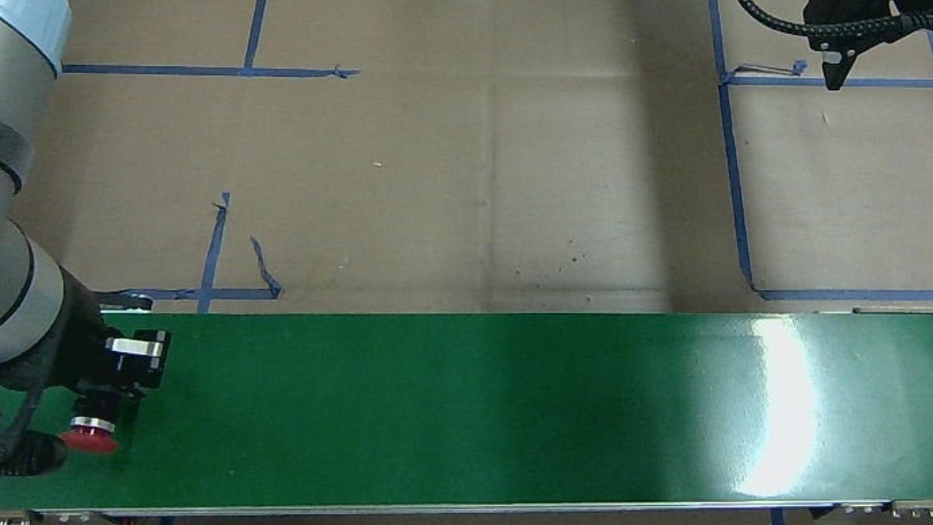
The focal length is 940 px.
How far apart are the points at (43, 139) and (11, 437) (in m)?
0.468
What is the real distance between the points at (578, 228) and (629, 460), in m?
0.243
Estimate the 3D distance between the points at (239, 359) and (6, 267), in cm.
28.5
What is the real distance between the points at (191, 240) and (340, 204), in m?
0.138
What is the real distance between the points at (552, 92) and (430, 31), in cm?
15.0
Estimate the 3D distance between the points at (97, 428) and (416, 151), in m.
0.375
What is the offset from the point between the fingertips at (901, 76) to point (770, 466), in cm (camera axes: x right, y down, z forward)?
-5.7, 28.9, 12.1
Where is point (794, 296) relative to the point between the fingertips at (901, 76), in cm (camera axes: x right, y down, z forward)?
-0.2, 18.1, 26.6
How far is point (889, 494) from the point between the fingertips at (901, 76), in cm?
33.2
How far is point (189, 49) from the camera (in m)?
0.978
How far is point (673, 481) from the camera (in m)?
0.714
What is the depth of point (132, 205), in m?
0.883
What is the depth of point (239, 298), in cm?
84.0
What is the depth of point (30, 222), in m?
0.868
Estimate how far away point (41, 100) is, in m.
0.506
